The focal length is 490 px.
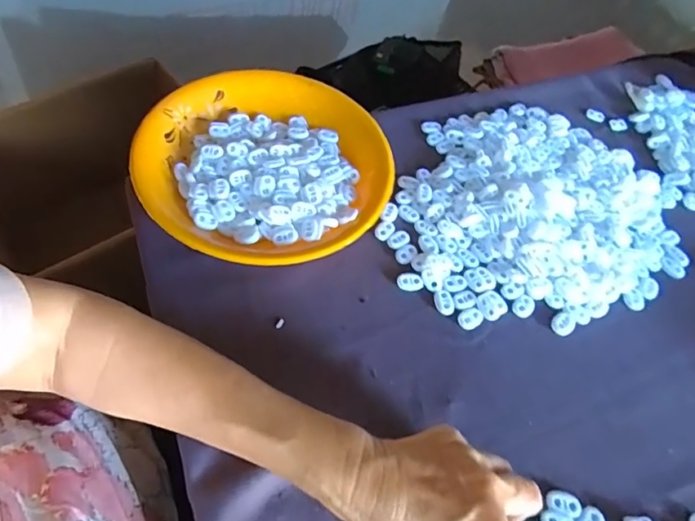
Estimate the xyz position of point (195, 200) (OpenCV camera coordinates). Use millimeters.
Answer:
(-141, -56, 432)

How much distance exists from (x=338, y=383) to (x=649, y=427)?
0.243m

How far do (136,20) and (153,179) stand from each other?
244.7 centimetres

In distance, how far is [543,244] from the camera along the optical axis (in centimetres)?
48.7

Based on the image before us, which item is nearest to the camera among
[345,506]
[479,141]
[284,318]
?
[345,506]

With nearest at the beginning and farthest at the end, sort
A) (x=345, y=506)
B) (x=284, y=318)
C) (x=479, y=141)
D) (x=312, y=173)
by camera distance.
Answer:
(x=345, y=506), (x=284, y=318), (x=312, y=173), (x=479, y=141)

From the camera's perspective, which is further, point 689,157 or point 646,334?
point 689,157

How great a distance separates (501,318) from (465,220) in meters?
0.099

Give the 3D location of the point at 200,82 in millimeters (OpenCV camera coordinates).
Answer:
(-161, -194, 499)

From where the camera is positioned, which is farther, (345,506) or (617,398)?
(617,398)

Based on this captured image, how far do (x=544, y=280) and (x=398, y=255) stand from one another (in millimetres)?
131

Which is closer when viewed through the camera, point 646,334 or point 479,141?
point 646,334

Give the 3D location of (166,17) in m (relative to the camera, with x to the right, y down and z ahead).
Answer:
(-0.968, -1.297, 2.386)

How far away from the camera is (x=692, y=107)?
0.675 meters

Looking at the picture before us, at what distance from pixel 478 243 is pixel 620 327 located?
13.5 centimetres

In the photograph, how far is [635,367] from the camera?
458 mm

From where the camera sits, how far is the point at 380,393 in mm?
393

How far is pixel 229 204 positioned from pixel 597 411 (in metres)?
0.342

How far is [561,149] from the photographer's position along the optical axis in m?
0.575

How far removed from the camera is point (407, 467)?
1.009 ft

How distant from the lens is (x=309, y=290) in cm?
43.4

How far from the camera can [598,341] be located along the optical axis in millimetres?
462

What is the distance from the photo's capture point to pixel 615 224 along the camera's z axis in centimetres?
52.3
